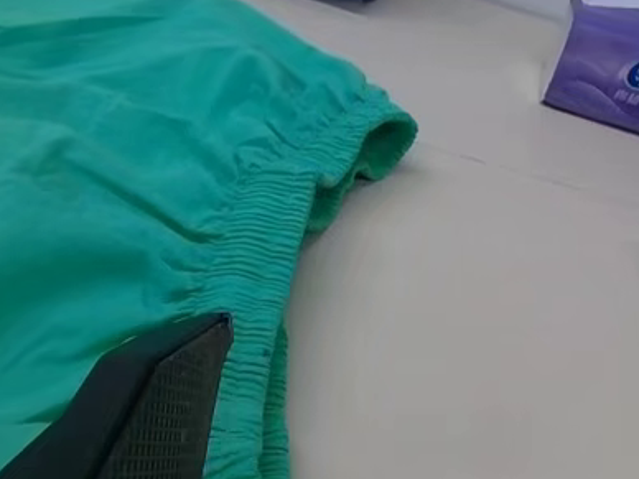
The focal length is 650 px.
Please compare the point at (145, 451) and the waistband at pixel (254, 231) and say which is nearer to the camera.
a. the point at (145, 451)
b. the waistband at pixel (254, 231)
a
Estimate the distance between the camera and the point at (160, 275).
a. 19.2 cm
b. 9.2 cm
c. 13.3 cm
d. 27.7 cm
a
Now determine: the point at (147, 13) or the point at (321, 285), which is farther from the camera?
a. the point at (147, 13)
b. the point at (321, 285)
a
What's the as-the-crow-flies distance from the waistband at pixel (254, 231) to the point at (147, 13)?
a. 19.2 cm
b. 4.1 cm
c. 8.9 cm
a
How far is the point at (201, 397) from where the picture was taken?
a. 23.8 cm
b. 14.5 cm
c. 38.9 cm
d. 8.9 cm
d
